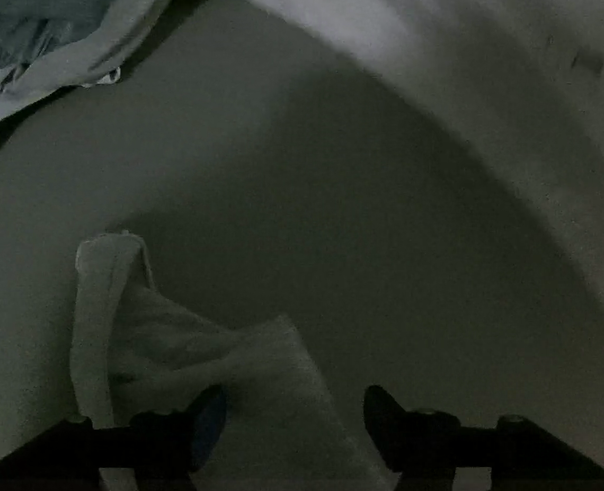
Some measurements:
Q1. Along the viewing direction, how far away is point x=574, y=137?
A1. 0.268 m

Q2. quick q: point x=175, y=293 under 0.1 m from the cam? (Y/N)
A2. N

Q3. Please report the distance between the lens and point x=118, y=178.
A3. 0.218 m

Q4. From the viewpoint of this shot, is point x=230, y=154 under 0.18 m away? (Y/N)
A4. N

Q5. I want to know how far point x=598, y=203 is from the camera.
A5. 0.282 m

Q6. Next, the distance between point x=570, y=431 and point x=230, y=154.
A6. 0.324 m

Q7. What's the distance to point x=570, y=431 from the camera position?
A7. 0.229 m

